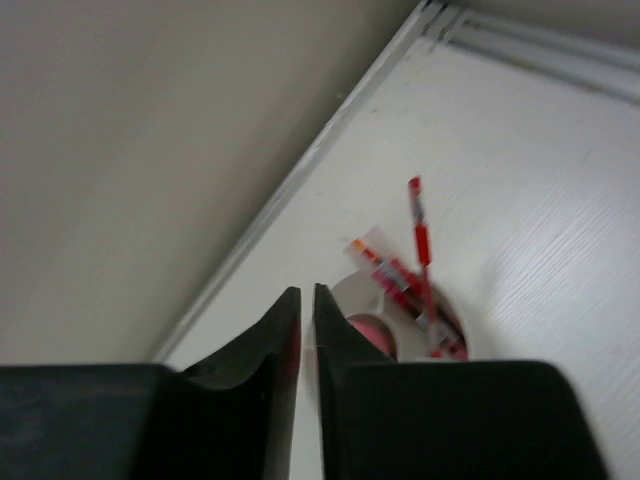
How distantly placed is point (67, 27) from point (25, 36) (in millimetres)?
34

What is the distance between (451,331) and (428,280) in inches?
1.94

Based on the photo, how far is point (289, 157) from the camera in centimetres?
59.9

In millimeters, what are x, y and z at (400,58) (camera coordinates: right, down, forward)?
(106, -247, 527)

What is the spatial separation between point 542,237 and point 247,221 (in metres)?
0.414

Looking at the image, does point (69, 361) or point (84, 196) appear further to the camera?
point (69, 361)

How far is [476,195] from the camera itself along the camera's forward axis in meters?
0.406

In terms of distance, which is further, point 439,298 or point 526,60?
point 526,60

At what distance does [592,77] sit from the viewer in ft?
1.266

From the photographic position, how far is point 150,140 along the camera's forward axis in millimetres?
457

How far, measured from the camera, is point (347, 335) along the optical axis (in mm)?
95

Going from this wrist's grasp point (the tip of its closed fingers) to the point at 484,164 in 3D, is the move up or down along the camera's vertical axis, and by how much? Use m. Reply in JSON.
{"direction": "up", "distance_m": 0.101}

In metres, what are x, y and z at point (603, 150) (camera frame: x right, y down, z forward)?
(0.254, -0.083, 0.352)

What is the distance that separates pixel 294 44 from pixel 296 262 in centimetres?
27.6

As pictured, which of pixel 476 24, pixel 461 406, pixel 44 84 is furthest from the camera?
pixel 476 24

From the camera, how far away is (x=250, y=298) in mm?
545

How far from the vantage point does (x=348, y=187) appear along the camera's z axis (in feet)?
1.660

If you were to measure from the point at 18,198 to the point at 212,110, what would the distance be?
229 mm

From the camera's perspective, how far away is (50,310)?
0.503 metres

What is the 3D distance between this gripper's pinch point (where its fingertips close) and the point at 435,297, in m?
0.196

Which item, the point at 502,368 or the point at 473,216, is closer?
the point at 502,368

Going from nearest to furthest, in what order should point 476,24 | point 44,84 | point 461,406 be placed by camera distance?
point 461,406 < point 44,84 < point 476,24

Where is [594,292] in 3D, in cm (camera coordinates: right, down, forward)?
(22.6, 4.1, 32.4)

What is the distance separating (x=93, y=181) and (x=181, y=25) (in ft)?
0.644

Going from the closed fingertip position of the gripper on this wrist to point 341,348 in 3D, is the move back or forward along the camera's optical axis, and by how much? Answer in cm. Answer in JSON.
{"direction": "back", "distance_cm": 6.3}

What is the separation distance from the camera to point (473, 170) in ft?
1.368

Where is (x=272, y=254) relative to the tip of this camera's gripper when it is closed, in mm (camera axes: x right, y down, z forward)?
(-63, -3, 397)
